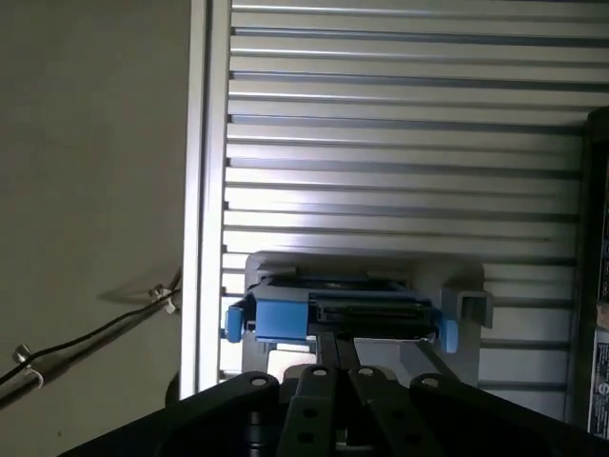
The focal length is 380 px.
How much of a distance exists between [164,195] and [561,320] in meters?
1.079

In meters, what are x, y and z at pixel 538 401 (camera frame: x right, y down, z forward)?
(0.216, 0.155, 0.344)

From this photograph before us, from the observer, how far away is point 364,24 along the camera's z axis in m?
0.343

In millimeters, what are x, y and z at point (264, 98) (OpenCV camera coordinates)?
(-37, -125, 348)

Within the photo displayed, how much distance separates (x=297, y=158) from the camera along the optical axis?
0.346m

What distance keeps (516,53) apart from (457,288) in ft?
0.725

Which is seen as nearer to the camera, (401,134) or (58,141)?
(401,134)

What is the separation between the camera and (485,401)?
10.3cm

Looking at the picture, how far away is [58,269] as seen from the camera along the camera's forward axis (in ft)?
3.835

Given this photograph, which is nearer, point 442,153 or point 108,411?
point 442,153

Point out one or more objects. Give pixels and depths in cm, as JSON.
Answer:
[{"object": "disk", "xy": [333, 309], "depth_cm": 19.4}]

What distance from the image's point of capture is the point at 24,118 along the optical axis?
1.177m

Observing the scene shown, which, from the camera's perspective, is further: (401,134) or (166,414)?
(401,134)

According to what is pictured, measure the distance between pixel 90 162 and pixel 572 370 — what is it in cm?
128.4

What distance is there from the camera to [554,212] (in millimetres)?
343

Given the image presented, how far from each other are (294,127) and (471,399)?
0.942 feet

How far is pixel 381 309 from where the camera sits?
0.196 meters

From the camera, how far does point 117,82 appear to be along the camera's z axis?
3.846 ft
